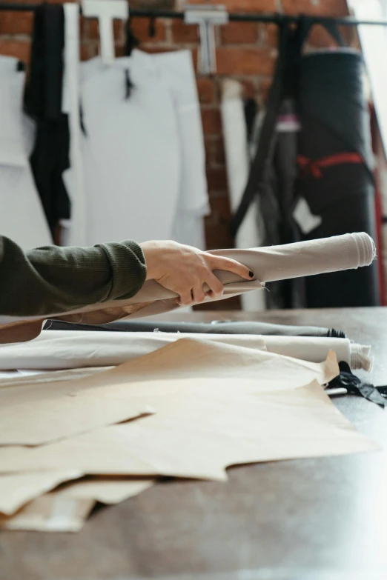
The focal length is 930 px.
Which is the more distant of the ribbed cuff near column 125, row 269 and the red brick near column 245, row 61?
The red brick.
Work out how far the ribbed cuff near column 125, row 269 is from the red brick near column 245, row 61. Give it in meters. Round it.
Around 1.6 metres.
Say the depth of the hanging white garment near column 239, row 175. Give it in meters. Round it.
Around 3.0 metres.
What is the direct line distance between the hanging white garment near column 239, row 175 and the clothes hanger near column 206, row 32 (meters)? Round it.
Around 0.5 metres.
